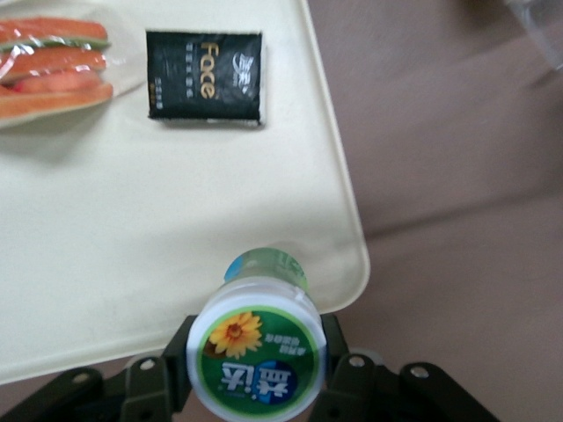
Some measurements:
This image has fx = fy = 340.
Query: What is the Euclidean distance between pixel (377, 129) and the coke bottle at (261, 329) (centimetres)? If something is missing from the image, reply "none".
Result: none
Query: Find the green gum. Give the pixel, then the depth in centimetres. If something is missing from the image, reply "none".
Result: (256, 351), 12.8 centimeters
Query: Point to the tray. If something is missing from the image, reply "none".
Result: (167, 229)
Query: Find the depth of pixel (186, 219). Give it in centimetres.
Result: 25.4 centimeters
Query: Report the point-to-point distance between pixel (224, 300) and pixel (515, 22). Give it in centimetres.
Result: 24.9 centimeters
